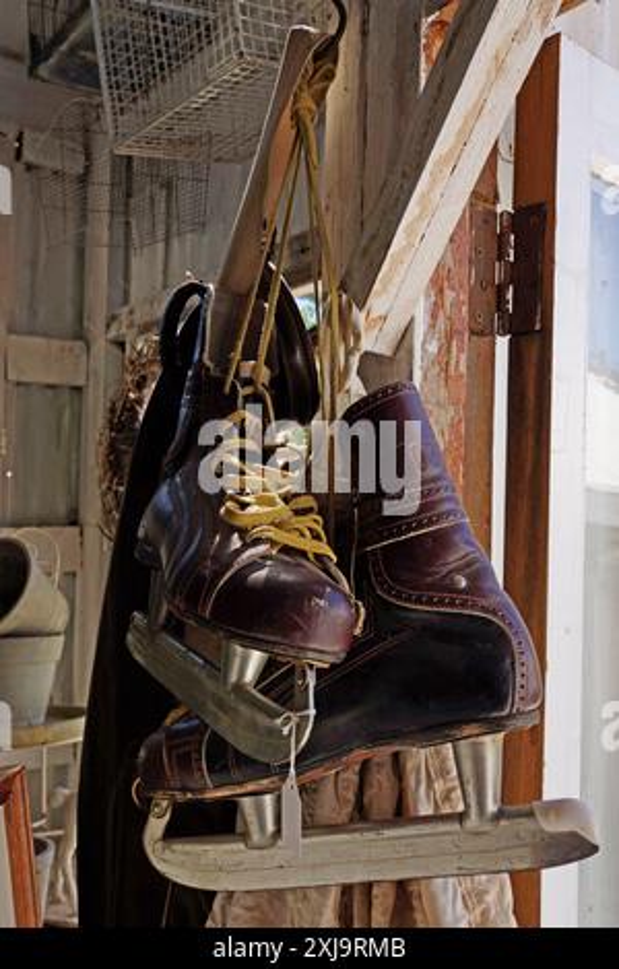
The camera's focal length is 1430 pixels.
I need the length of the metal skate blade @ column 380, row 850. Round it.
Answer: At full length, the metal skate blade @ column 380, row 850 measures close to 12 in.
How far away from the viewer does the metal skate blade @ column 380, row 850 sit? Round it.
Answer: In camera coordinates, the metal skate blade @ column 380, row 850 has a depth of 38 in.
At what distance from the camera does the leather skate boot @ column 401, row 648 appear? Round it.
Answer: The range from the camera to the leather skate boot @ column 401, row 648 is 37 in.
